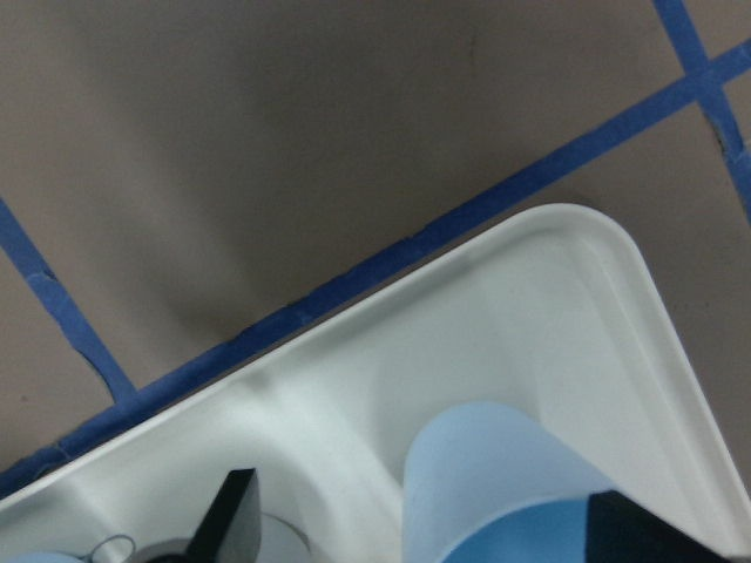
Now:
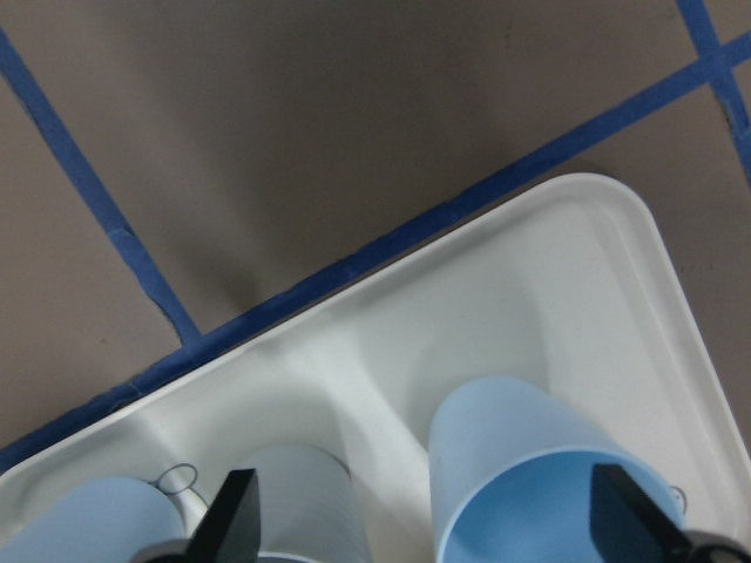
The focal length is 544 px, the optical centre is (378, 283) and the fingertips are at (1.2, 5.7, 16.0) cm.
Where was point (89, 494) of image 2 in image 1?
out of view
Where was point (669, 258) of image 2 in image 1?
[659, 295]
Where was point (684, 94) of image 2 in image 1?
[670, 114]
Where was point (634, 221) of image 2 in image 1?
[619, 255]
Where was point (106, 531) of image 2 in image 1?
out of view
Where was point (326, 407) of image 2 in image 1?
[281, 467]
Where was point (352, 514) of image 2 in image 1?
out of view
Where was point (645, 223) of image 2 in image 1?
[632, 258]
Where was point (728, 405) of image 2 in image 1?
[722, 437]
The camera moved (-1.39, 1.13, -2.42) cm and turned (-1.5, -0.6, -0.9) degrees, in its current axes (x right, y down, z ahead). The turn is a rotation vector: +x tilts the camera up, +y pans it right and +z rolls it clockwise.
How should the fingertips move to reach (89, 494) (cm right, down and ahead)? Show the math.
Match in image 1: out of view, so can't triangulate
Depth ≈ 22.0 cm
Right of the camera = (x − centre x) × depth / focal length = (89 − 378) × 22.0 / 544 = -11.7 cm
Down from the camera = (y − centre y) × depth / focal length = (494 − 283) × 22.0 / 544 = 8.5 cm
From the fingertips = (right, down, depth) − fingertips = (-11.7, 8.5, 22.0) − (1.2, 5.7, 16.0) = (-12.9, 2.8, 6.0) cm
Would closing now pinch that exact spot? no
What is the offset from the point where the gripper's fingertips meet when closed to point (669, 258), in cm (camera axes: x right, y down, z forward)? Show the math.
Match in image 1: (659, 295)
Lens distortion: small
Without the rotation = (659, 295) rotated by (1.5, 0.6, 0.9) degrees = (666, 285)
Parallax in y = 285 − 258 = 27 px
Pixels from centre = 285 − 283 = 2 px
Depth = (focal length × move down − pixels from centre × move ahead) / parallax = (544 × 1.13 − 2 × (-2.42)) / 27 = (614.72 − (-4.84)) / 27 = 619.56 / 27 = 22.9 cm
Right of the camera = (x − centre x) × depth / focal length = (669 − 378) × 22.9 / 544 = 12.2 cm
Down from the camera = (y − centre y) × depth / focal length = (258 − 283) × 22.9 / 544 = -1.1 cm
From the fingertips = (right, down, depth) − fingertips = (12.2, -1.1, 22.9) − (1.2, 5.7, 16.0) = (11.0, -6.8, 6.9) cm
Would closing now pinch that exact spot? no
